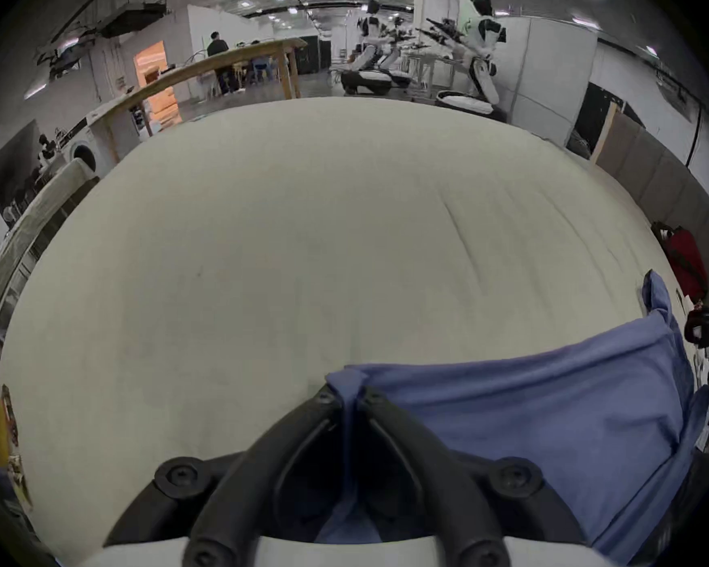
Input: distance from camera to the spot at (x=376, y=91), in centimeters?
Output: 247.4 centimeters or so.
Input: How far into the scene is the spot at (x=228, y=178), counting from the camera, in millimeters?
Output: About 247 millimeters from the camera.
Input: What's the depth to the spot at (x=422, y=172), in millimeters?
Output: About 254 millimeters from the camera.
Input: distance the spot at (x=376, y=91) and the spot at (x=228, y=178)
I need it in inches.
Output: The distance is about 134.6 inches.
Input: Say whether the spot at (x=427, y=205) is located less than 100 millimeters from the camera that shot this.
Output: no
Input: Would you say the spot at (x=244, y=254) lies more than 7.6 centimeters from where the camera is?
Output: yes
